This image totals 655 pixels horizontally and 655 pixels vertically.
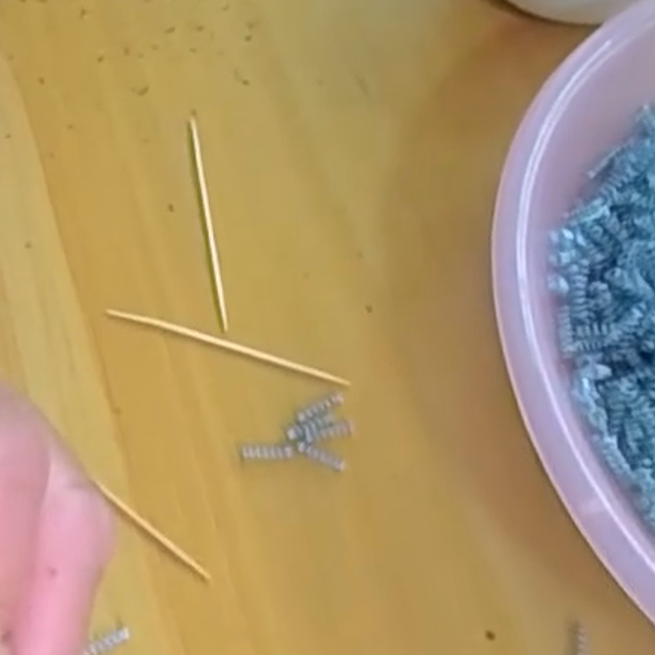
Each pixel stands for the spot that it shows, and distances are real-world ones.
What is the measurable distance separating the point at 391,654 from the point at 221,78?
0.511ft

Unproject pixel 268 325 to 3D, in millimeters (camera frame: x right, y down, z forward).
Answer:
(-15, -1, 244)

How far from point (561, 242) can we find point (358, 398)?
0.188 feet

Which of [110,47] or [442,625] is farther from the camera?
[110,47]

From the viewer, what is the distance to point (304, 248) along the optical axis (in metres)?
0.253

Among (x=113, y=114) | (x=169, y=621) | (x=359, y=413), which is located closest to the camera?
(x=169, y=621)

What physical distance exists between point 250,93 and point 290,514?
0.118 m

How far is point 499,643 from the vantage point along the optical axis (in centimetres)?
21.5

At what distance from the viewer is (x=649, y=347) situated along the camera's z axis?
222mm

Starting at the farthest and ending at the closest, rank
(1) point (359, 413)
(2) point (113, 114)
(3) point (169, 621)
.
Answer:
(2) point (113, 114), (1) point (359, 413), (3) point (169, 621)

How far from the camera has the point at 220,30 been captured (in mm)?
282

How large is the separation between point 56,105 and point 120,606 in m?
0.138

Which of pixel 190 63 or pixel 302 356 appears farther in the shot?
pixel 190 63

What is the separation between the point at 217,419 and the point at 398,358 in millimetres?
45

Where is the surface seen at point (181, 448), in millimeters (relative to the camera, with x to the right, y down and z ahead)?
(-34, 28, 228)

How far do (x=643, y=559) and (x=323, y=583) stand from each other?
0.213 ft

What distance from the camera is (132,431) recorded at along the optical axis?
0.754 ft

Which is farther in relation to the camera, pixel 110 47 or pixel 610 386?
pixel 110 47

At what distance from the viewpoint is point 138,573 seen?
0.215 metres

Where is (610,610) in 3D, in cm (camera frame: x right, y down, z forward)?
(5.8, 5.8, 21.9)

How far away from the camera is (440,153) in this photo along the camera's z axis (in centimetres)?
27.2

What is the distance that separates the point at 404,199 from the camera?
261 millimetres

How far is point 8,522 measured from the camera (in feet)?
0.350
